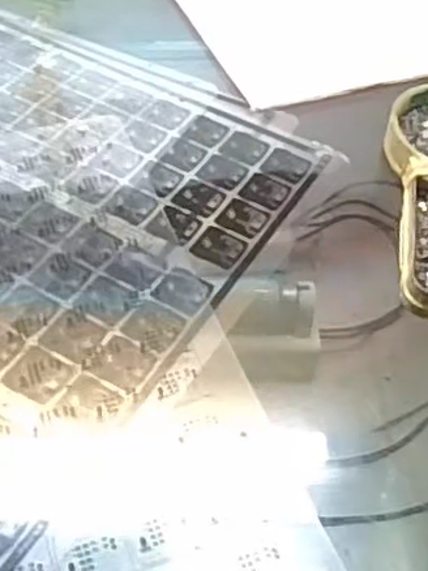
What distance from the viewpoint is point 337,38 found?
58.6 centimetres

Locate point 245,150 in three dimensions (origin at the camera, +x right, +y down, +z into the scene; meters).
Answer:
(0.019, -0.080, 0.461)

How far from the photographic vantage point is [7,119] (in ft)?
1.525

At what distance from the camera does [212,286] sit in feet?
1.274

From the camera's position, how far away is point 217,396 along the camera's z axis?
0.342 meters

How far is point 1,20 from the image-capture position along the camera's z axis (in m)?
0.533

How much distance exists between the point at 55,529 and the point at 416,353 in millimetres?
362

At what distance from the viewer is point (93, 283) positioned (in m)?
0.385

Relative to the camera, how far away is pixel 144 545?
29.9 cm

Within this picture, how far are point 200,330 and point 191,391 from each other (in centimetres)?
3.4

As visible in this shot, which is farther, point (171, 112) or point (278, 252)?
point (278, 252)

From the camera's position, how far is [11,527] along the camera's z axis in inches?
11.96

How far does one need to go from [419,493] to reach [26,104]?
1.178 ft

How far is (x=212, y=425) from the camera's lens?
332mm

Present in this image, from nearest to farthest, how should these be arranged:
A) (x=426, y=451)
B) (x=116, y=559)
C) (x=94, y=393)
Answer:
(x=116, y=559), (x=94, y=393), (x=426, y=451)

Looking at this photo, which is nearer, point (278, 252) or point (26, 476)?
point (26, 476)

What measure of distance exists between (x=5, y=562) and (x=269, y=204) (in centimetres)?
22.7

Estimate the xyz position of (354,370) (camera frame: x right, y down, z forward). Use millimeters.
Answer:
(102, 62, 579)

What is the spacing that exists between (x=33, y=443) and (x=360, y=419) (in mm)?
289

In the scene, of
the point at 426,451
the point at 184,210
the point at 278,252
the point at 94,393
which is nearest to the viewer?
the point at 94,393

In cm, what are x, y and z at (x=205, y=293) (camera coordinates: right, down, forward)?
(-0.4, 0.4, 38.5)

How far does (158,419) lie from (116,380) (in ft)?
0.093

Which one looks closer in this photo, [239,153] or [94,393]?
[94,393]
